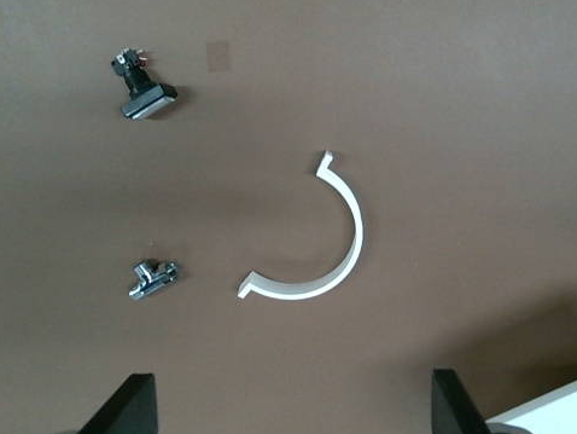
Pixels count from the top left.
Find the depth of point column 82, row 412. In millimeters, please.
635
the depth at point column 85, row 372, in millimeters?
615
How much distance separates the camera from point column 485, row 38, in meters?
0.453
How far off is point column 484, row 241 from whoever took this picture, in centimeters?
52.1
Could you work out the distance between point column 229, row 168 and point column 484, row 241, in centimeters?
29.9
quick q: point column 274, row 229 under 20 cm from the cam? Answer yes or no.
no
